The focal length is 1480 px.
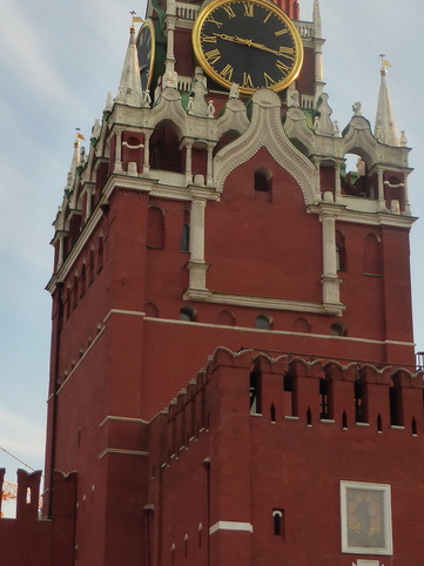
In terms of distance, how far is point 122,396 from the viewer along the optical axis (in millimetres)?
53011

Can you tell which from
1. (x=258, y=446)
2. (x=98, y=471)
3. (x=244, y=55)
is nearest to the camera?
(x=258, y=446)

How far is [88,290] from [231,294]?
6.61 m

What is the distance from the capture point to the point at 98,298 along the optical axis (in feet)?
188

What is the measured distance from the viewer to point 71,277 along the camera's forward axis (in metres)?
63.3

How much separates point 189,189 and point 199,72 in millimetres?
6683

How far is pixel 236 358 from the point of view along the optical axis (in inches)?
1769

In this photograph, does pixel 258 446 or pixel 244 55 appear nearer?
pixel 258 446

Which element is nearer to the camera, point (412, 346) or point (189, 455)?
point (189, 455)

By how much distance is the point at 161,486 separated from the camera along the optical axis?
5024cm

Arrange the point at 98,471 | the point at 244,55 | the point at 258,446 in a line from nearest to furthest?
the point at 258,446
the point at 98,471
the point at 244,55

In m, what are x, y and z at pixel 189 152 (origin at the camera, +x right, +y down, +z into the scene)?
(-0.88, -5.13, 57.84)

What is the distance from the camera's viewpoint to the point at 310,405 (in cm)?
4564

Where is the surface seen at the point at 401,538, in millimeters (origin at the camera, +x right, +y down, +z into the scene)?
(5644, 7598, 44854)

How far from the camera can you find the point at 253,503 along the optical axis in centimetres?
4390

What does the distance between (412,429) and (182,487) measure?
751 centimetres

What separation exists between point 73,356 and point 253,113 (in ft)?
40.4

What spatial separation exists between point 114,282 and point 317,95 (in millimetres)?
14077

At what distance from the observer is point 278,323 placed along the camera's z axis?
56.4 meters

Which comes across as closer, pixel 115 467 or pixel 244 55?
pixel 115 467

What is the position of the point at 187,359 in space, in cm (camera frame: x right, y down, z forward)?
(-90, 281, 5470)

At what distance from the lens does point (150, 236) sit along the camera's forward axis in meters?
56.2

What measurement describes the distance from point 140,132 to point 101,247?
4754 mm
